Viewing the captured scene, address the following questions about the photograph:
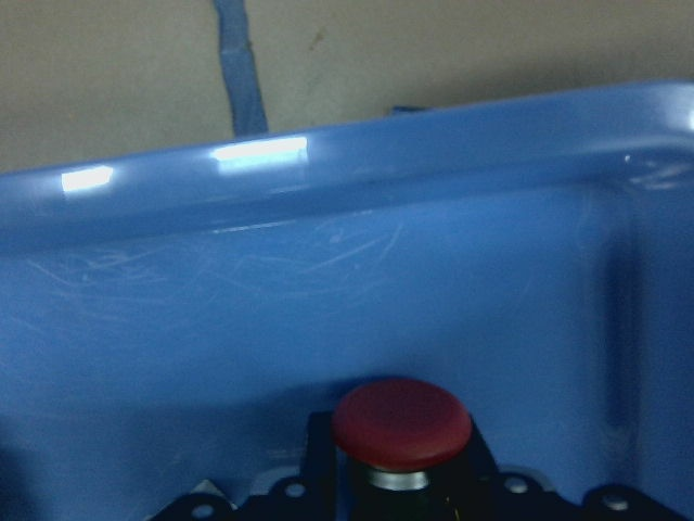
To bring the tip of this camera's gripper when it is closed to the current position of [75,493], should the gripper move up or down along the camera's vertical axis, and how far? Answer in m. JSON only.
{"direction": "down", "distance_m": 0.019}

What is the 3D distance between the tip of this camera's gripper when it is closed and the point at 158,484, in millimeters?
76

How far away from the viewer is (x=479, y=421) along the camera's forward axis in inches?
6.08

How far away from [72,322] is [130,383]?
0.025 meters

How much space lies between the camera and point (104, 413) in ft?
0.515

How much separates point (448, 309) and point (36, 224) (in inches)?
4.19

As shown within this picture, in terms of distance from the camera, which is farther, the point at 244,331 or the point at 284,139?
the point at 244,331

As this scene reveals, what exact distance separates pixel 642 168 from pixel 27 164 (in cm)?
16.2

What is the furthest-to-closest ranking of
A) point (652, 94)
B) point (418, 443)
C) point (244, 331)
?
1. point (244, 331)
2. point (418, 443)
3. point (652, 94)

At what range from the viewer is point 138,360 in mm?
151

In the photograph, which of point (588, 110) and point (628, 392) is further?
point (628, 392)

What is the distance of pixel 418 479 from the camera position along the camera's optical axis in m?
0.127

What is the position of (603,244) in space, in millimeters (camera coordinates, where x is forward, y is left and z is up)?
(135, -68, 4)

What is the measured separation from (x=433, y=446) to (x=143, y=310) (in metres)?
0.090

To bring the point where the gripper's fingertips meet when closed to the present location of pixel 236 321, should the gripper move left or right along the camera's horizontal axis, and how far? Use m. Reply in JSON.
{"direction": "left", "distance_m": 0.045}

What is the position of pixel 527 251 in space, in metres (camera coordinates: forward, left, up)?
(0.138, -0.049, 0.002)

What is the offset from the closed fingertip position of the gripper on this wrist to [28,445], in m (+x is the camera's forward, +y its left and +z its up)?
(0.001, 0.116, -0.002)

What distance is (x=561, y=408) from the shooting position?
152mm

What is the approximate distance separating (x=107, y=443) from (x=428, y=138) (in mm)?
138

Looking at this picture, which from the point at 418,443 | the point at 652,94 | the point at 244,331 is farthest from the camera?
the point at 244,331

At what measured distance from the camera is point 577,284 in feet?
0.462

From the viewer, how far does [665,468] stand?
14.1 cm

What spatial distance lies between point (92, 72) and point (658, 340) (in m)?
0.167

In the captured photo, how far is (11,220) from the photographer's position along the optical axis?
0.113 meters

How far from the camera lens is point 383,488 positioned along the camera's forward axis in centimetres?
12.7

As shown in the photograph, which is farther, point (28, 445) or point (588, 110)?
point (28, 445)

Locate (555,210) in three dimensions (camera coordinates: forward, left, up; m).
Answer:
(0.134, -0.055, 0.013)
